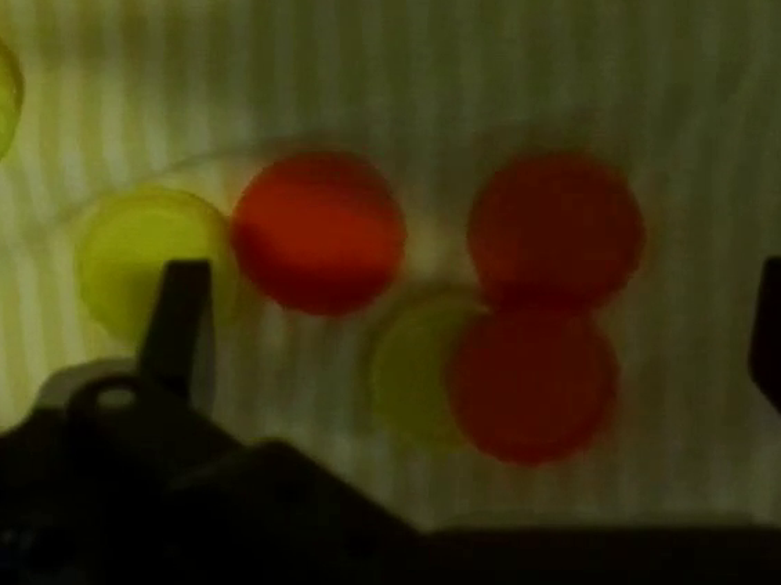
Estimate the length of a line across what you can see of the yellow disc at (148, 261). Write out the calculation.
Actual size ≈ 3.1 cm
Edges: (76, 279), (228, 242)
Size in the image = √((228 − 76)² + (279 − 242)²) = 156 px
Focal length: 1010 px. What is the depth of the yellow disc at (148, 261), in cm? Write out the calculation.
Depth = focal length × actual size / size in the image = 1010 × 3.1 / 156 = 20.1 cm
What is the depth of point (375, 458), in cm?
20.3
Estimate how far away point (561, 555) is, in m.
0.092
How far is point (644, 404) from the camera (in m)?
0.195
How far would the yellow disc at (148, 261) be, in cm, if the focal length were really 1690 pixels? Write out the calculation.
Depth = focal length × actual size / size in the image = 1690 × 3.1 / 156 = 33.6 cm
